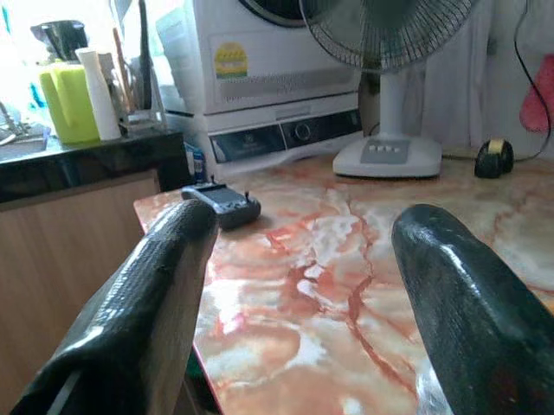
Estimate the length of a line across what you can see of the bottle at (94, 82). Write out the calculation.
Actual size ≈ 24.2 cm
Edges: (85, 48), (111, 139)
Size in the image = √((111 − 85)² + (139 − 48)²) = 95 px
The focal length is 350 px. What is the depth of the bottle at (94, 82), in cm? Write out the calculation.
Depth = focal length × actual size / size in the image = 350 × 24.2 / 95 = 89.2 cm
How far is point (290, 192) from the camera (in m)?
0.750
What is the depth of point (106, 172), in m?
0.964
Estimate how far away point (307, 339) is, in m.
0.343
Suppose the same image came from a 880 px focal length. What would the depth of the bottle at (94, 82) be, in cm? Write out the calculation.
Depth = focal length × actual size / size in the image = 880 × 24.2 / 95 = 224.2 cm
